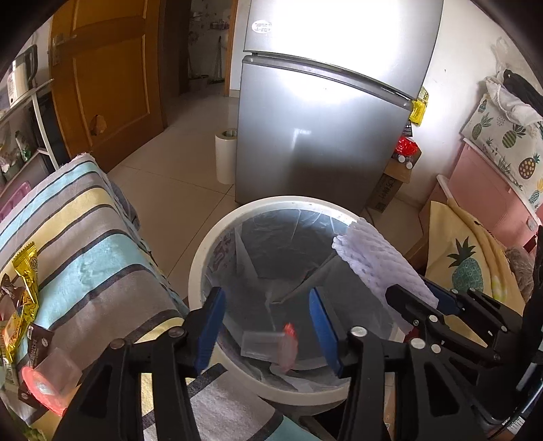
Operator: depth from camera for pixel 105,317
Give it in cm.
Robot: 11.2 cm.
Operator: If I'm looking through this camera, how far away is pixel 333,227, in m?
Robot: 0.285 m.
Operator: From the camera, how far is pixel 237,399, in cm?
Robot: 10.0 cm.
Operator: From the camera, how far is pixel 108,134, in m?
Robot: 0.850 m.
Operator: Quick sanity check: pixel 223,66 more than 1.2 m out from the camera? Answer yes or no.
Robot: Yes.
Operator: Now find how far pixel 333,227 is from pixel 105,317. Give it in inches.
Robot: 11.2 in.
